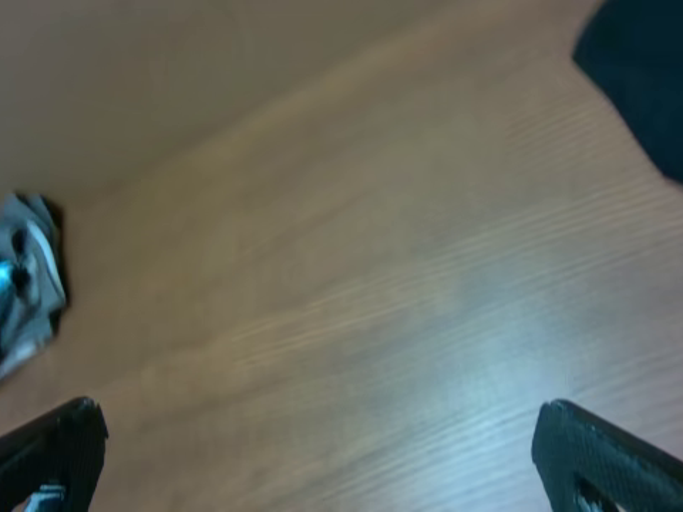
The point at x=510, y=485 sits 37.4 centimetres from the camera.
Of the point at x=263, y=342 and the point at x=272, y=467, the camera is farther from the point at x=263, y=342.
From where the picture was taken, the point at x=438, y=379 is about 43.4 centimetres away.
